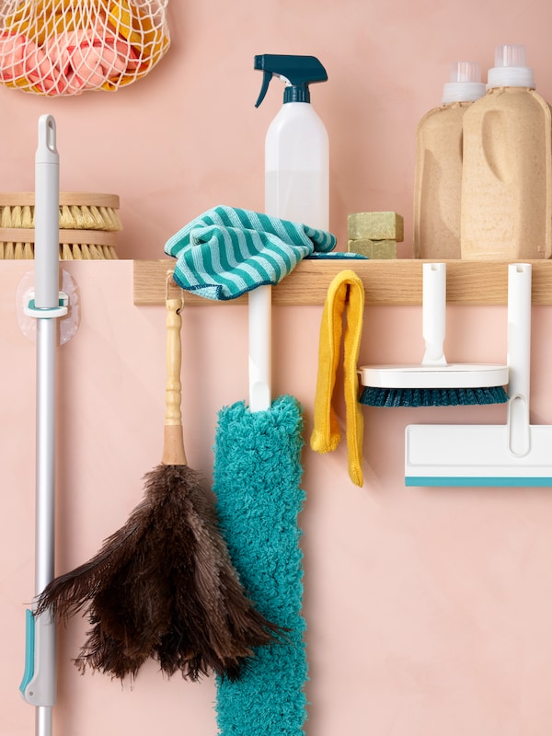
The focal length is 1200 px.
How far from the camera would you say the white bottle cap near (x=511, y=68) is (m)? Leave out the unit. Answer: 1.41
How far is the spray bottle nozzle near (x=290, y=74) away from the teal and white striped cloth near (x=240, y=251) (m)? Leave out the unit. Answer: 0.28
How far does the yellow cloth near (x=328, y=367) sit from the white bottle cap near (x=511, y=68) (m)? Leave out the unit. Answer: 0.42
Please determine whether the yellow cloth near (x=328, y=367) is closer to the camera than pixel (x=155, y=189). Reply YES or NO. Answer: YES.
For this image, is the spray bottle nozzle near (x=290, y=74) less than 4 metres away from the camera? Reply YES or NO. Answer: YES.
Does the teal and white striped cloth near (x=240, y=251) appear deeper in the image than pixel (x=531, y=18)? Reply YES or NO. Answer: NO.
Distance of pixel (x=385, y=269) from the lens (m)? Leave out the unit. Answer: 1.37
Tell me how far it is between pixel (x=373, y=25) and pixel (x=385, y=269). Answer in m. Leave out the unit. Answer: 0.44
